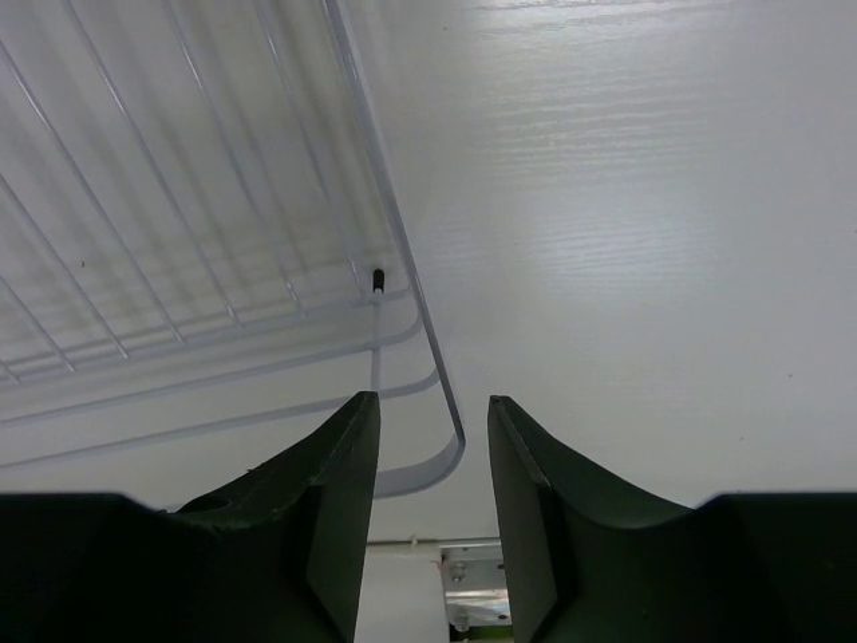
Prompt: Does the dish rack at [228, 235] appear on the right-hand side relative to the gripper? Return a boolean.
Response: False

Prompt: What's the approach-axis offset to the dish rack at [228, 235] from the fingertips, in m? No need to be exact.
Response: 0.11 metres

